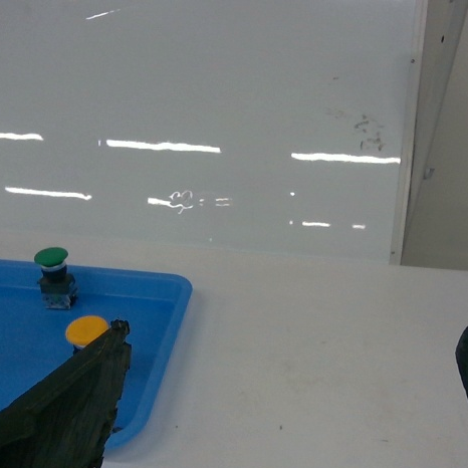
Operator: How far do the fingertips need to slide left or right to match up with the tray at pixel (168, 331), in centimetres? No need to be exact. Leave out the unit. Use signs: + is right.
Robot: -12
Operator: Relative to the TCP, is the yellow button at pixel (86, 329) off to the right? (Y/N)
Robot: N
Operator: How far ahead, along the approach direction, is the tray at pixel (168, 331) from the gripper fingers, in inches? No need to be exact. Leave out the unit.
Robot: 11
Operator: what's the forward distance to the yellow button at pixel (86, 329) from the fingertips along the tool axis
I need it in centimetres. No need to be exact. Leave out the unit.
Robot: 22
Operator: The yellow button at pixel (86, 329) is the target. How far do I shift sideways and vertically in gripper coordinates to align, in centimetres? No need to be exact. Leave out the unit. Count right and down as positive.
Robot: (-18, 19)
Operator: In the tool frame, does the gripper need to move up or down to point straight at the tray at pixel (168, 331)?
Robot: down
